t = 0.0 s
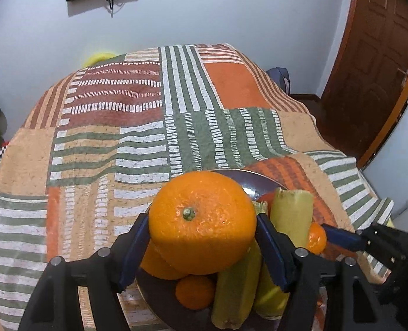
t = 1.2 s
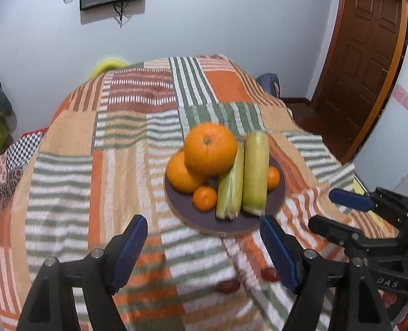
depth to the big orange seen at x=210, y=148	8.1 inches.
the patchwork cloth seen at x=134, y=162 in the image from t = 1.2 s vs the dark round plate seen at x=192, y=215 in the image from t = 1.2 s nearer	The dark round plate.
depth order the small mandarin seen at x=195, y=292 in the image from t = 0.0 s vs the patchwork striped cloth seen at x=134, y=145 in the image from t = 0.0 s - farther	The patchwork striped cloth.
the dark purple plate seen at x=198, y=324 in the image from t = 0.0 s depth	4.5 inches.
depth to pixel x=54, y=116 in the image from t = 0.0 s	9.1 inches.
